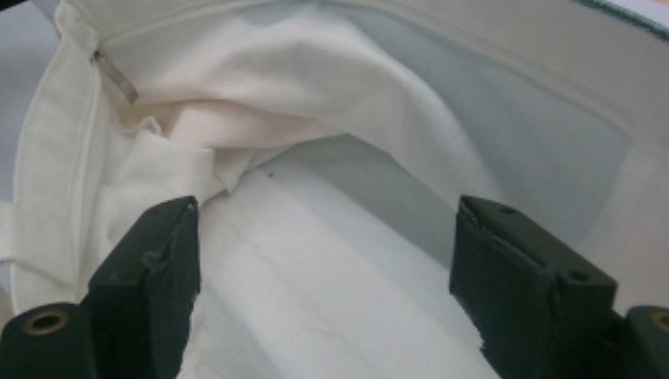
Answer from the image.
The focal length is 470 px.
[INFO] real distance the surface at (379, 319) to the surface at (381, 259): 3.2 centimetres
[INFO] the surface at (22, 276) depth from viewpoint: 14.2 centimetres
[INFO] the surface at (67, 37) depth: 20.6 centimetres
[INFO] the surface at (379, 319) depth from viewpoint: 21.5 centimetres
[INFO] greater camera distance (the surface at (381, 259), the surface at (639, 74)): the surface at (381, 259)
[INFO] dist the surface at (297, 373) to the surface at (67, 138): 14.1 centimetres
